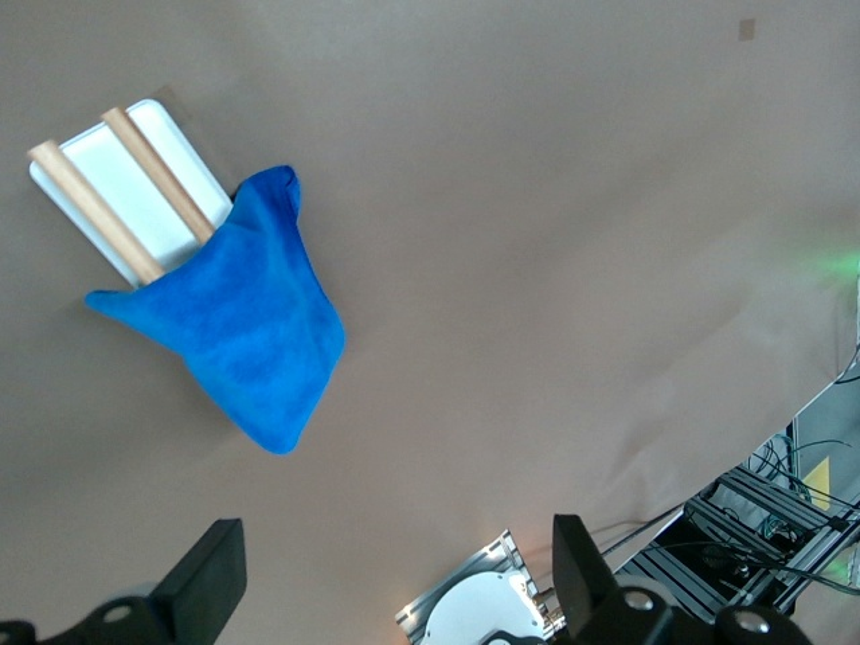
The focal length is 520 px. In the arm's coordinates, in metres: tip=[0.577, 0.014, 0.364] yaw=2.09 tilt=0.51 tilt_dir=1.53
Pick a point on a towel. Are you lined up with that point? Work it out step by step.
Towel: at (242, 331)
Going straight down, the gripper lands at: (269, 310)
Gap right in the picture ≈ -0.021 m
Gap up in the picture ≈ -0.007 m
Picture right, in the arm's axes = (cos(yaw), sin(yaw)) = (cos(2.09), sin(2.09)) = (-0.496, 0.868)
Picture up, in the arm's axes = (-sin(yaw), cos(yaw)) = (-0.868, -0.496)
Move = gap right × picture right + gap up × picture up = -0.021 × (-0.496, 0.868) + (-0.007) × (-0.868, -0.496) = (0.016, -0.015) m
Target = tip + move = (0.577, 0.014) + (0.016, -0.015) = (0.593, -0.001) m
Distance to move = √(0.016² + (-0.015)²) = 0.022 m
Lined up (within 0.02 m)? 0.022 ≥ 0.02, so no
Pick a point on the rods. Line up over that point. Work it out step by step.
Rods: at (88, 202)
Going straight down, the gripper lands at: (269, 310)
Gap right in the picture ≈ -0.093 m
Gap up in the picture ≈ 0.085 m
Picture right, in the arm's axes = (cos(yaw), sin(yaw)) = (cos(2.09), sin(2.09)) = (-0.496, 0.868)
Picture up, in the arm's axes = (-sin(yaw), cos(yaw)) = (-0.868, -0.496)
Move = gap right × picture right + gap up × picture up = -0.093 × (-0.496, 0.868) + 0.085 × (-0.868, -0.496) = (-0.028, -0.123) m
Target = tip + move = (0.577, 0.014) + (-0.028, -0.123) = (0.549, -0.109) m
Distance to move = √((-0.028)² + (-0.123)²) = 0.126 m
Lined up already (within 0.02 m)? 0.126 ≥ 0.02, so no
